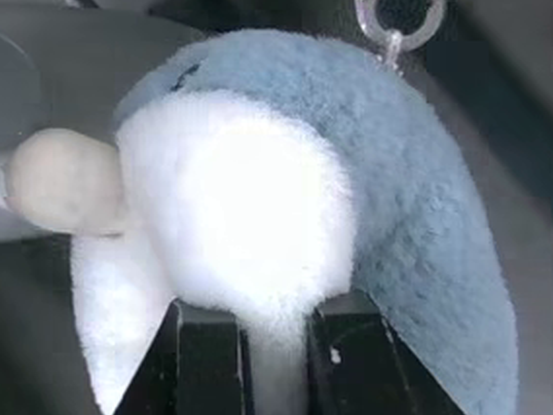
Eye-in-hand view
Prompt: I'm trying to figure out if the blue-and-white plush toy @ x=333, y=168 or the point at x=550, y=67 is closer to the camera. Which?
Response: the blue-and-white plush toy @ x=333, y=168

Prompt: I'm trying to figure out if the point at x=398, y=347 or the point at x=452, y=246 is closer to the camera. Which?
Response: the point at x=398, y=347

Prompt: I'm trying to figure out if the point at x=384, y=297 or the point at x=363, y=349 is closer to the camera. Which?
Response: the point at x=363, y=349

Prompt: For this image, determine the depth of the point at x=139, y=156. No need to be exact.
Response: approximately 97 mm

